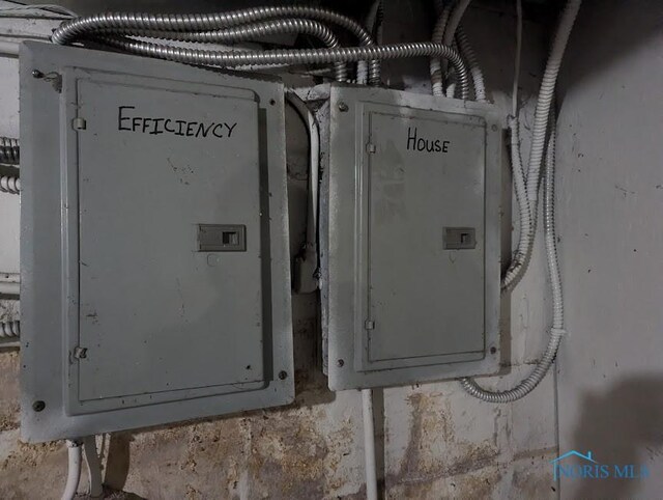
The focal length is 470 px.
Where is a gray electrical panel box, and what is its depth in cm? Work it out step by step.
Pixel: (148, 242)
Edges: (142, 58), (157, 422)
Apparent size = √((157 − 142)² + (422 − 58)²) = 364 px
Physical size ≈ 51.5 cm
Depth = focal length × physical size / apparent size = 470 × 51.5 / 364 = 66.5 cm
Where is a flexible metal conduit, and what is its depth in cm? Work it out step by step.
Pixel: (297, 55)
Edges: (98, 39), (462, 61)
Apparent size = √((462 − 98)² + (61 − 39)²) = 365 px
Physical size ≈ 57.2 cm
Depth = focal length × physical size / apparent size = 470 × 57.2 / 365 = 73.7 cm
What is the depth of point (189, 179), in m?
0.686
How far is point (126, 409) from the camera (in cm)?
66.0
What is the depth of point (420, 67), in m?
0.945
